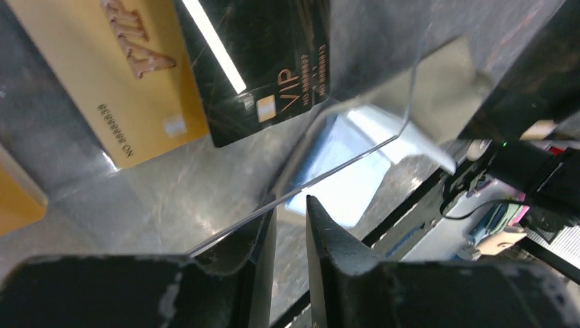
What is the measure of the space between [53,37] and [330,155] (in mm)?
144

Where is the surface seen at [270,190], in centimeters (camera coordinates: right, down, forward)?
(-1.6, 1.7, 19.8)

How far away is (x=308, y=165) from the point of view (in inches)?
7.42

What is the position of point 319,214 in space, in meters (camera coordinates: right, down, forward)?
(0.009, 0.019, 0.116)

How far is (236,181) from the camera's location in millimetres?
176

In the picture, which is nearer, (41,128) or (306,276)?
(41,128)

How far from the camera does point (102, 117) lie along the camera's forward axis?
0.116 meters

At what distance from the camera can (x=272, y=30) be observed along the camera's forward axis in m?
0.116

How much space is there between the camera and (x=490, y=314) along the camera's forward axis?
0.030 meters

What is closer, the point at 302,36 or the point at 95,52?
the point at 95,52

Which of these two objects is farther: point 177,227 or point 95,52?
point 177,227

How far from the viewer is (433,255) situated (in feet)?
1.837

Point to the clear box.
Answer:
(356, 157)

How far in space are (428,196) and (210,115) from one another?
13.28 inches

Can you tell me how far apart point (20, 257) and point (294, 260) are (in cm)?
18.9

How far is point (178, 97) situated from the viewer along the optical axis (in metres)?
0.129

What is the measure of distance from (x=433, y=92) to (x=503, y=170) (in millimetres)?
300

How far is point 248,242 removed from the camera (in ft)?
0.287
